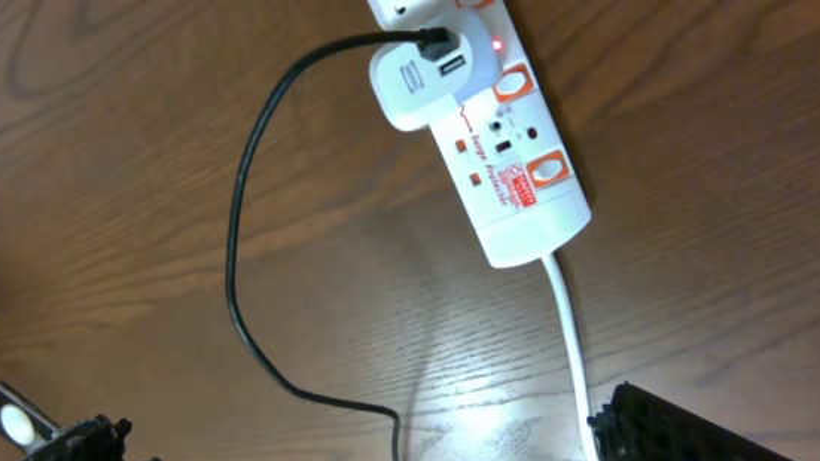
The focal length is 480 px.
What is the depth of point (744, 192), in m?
0.268
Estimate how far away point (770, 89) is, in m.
0.253
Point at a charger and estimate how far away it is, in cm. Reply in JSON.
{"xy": [432, 75], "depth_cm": 25.7}
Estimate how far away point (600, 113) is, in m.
0.285
